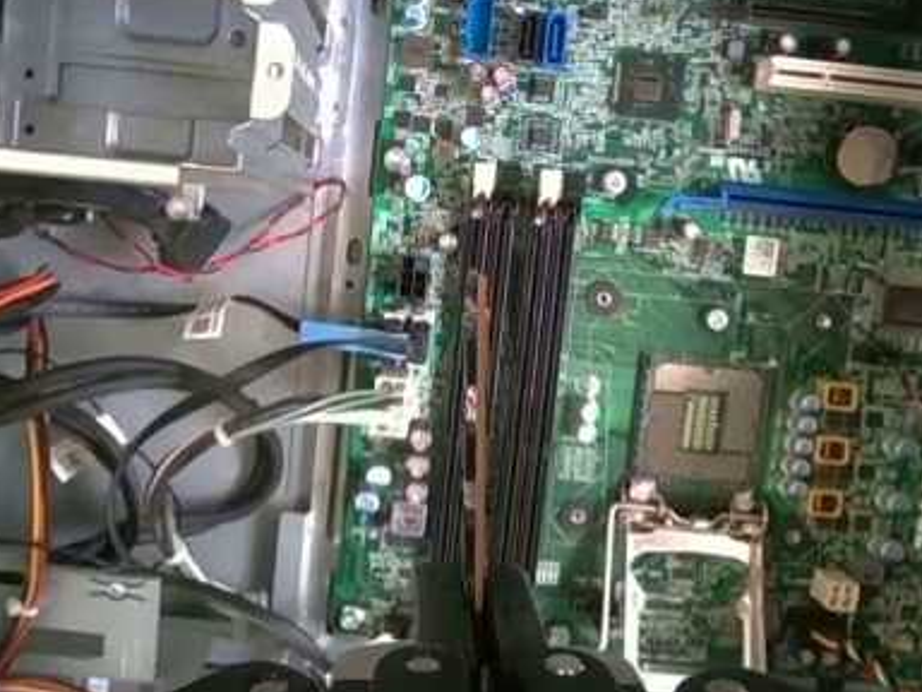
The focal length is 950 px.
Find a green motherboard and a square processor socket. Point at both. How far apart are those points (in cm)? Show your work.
Green motherboard: at (822, 162), depth ≈ 31.5 cm
Square processor socket: at (699, 436), depth ≈ 32.1 cm
Offset across the image ≈ 10.0 cm
Depth offset = 32.1 - 31.5 = 0.6 cm
Distance = √(offset across the image² + depth offset²) = √(10.0² + 0.6²) = 10.0 cm
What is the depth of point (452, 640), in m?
0.128
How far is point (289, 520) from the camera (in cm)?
33.2
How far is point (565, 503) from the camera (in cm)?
32.4
